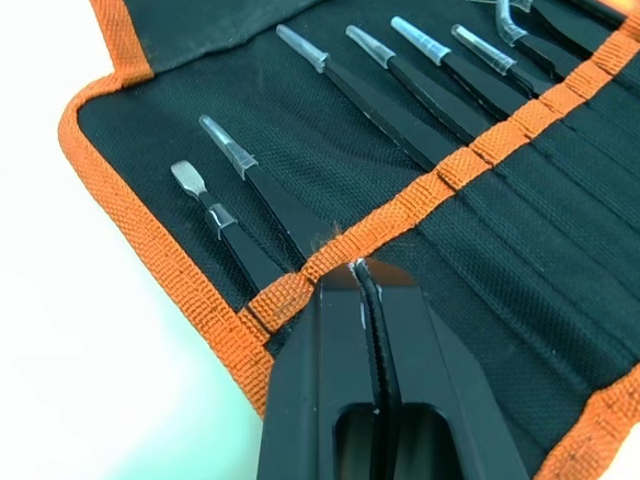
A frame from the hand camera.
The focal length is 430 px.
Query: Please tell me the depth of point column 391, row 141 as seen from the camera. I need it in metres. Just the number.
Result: 0.131
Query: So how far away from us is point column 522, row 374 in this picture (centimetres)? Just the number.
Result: 9.6
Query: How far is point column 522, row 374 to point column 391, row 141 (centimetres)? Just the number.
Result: 7.3
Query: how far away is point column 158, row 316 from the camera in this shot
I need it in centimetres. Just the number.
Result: 9.9
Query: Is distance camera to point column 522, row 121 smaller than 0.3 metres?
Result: yes
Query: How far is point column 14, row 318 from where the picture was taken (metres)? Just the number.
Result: 0.100
